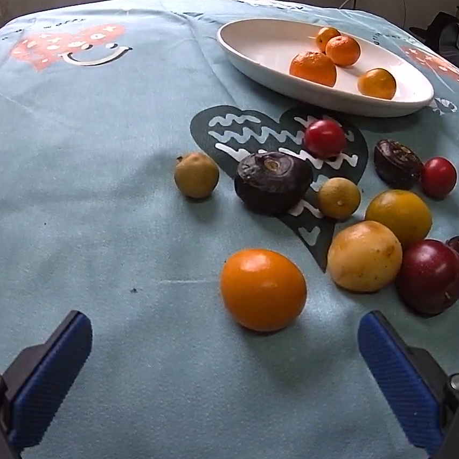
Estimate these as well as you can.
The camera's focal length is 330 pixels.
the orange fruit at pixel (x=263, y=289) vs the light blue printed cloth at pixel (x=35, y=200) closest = orange fruit
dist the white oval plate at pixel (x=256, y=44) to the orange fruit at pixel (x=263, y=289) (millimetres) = 345
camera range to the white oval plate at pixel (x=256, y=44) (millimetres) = 372
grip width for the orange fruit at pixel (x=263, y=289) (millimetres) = 37
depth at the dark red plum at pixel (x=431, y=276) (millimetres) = 138
